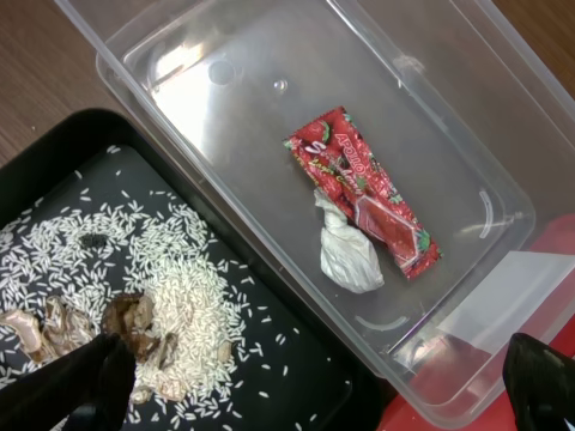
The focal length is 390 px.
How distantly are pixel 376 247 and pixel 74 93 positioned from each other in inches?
9.60

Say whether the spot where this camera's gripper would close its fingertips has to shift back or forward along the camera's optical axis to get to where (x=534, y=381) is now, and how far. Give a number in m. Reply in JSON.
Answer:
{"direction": "back", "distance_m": 0.018}

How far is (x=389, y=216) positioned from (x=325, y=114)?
88mm

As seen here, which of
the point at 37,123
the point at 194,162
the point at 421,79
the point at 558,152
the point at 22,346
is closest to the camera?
the point at 194,162

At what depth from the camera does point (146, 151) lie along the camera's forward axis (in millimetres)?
279

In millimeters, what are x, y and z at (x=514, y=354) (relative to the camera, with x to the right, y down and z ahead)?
(53, 33, 86)

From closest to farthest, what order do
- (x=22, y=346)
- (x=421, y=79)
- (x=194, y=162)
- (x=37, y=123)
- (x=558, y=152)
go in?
(x=194, y=162), (x=558, y=152), (x=22, y=346), (x=37, y=123), (x=421, y=79)

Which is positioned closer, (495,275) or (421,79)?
(495,275)

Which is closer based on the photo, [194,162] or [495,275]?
[194,162]

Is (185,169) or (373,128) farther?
(373,128)

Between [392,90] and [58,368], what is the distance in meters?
0.30

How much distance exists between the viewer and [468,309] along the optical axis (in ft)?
0.85

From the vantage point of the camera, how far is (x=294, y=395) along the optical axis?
0.892 ft

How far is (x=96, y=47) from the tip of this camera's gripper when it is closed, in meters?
0.18

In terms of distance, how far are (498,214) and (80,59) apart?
13.36 inches

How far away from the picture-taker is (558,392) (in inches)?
2.73

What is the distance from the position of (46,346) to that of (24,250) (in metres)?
0.06

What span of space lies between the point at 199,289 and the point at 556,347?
0.28 m

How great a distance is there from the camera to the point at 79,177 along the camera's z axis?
0.912ft

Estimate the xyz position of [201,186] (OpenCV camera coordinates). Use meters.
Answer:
(-0.059, -0.020, 0.277)

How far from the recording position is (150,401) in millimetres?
262

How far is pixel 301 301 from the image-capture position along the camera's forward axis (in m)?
0.27

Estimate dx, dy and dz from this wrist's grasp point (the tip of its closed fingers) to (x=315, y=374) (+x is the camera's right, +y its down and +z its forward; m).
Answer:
(0.013, 0.079, 0.180)

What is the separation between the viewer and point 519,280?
0.781 ft

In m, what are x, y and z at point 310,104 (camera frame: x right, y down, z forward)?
(0.019, -0.086, 0.302)

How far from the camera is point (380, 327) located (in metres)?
0.28

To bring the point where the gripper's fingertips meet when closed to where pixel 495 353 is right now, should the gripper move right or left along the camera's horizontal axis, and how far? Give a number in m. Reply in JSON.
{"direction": "right", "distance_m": 0.103}
